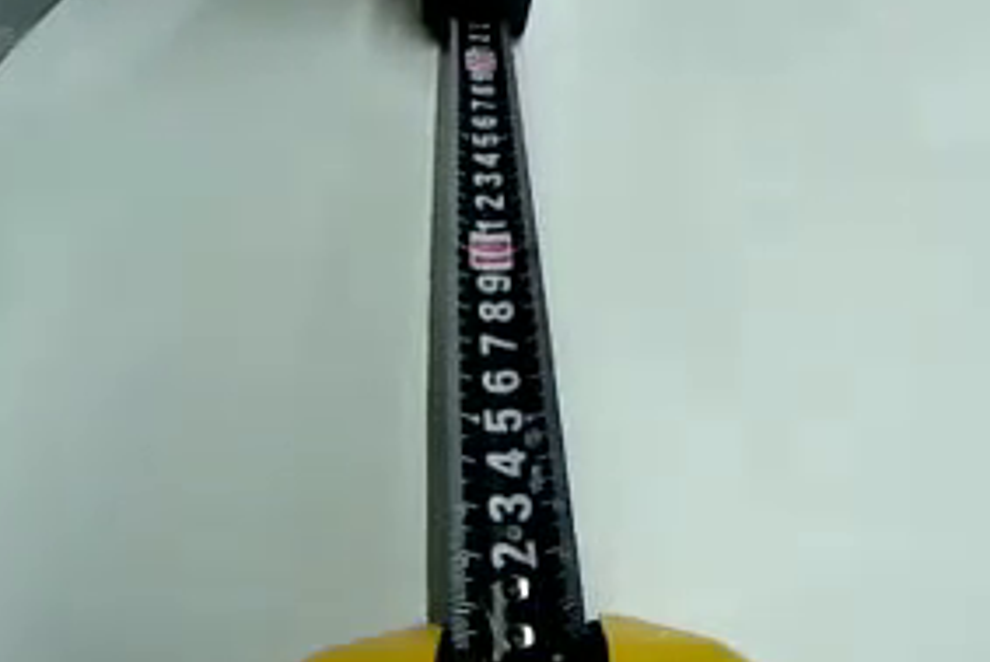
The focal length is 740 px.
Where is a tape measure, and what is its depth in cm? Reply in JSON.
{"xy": [512, 611], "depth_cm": 11.9}
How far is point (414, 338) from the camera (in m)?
0.182
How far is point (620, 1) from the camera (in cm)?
33.0
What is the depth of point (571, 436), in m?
0.164
